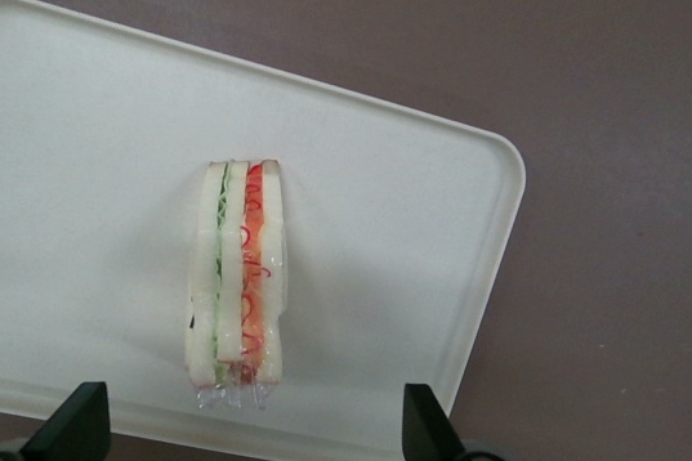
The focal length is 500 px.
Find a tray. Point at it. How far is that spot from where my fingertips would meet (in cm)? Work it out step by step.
Where the fingertips would meet: pixel (260, 390), depth ≈ 16.3 cm
Tray: pixel (80, 126), depth ≈ 31.8 cm
Forward = object depth − fingertip depth = 31.8 − 16.3 = 15.5 cm
Right of the fingertips ≈ -12.6 cm
Down from the fingertips ≈ -11.9 cm
Straight-line distance = √(forward² + right² + down²) = √(15.5² + (-12.6)² + (-11.9)²) = 23.3 cm
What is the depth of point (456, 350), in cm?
37.0
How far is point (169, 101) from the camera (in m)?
0.32
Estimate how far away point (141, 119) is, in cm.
32.1
